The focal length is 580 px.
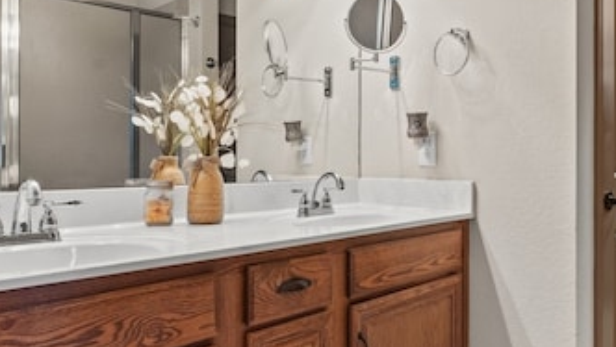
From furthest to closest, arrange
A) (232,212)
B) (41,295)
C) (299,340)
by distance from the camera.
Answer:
(232,212) > (299,340) > (41,295)

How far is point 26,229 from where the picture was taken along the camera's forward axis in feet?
4.91

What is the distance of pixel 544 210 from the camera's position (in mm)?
1649

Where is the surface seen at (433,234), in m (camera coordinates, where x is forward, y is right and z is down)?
(1.71, 0.38, 0.18)

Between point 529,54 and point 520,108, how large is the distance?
16 centimetres

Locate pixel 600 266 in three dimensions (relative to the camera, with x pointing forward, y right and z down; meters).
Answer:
(1.65, 0.89, 0.28)

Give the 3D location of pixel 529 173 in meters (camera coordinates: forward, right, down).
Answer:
(1.69, 0.67, 0.00)

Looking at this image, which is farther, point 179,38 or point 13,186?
point 179,38

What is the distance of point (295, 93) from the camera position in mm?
2238

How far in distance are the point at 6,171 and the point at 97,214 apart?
0.23 meters

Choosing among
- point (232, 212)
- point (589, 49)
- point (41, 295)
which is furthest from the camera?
point (232, 212)

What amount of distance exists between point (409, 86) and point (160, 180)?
0.90 m

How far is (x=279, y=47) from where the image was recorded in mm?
2200

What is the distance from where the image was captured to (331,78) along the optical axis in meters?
2.32

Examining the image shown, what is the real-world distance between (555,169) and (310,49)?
1.08 m

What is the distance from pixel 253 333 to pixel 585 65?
117 centimetres

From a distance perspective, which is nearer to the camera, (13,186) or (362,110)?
(13,186)

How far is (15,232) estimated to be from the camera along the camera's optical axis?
57.7 inches

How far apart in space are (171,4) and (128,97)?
0.32 m

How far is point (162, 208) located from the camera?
65.8 inches

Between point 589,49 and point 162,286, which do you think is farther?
point 589,49

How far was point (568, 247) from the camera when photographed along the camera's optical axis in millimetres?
1586

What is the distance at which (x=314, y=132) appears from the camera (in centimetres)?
227
